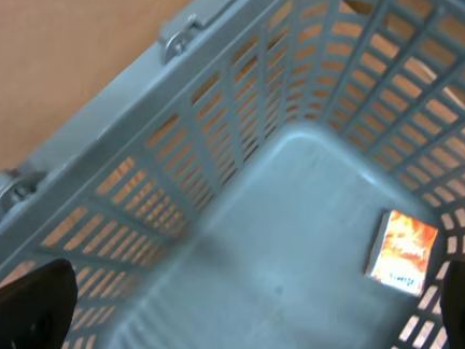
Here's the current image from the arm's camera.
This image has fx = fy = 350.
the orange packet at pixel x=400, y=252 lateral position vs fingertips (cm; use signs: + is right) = 16
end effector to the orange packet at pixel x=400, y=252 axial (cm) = 21
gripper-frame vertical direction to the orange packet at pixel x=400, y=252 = down
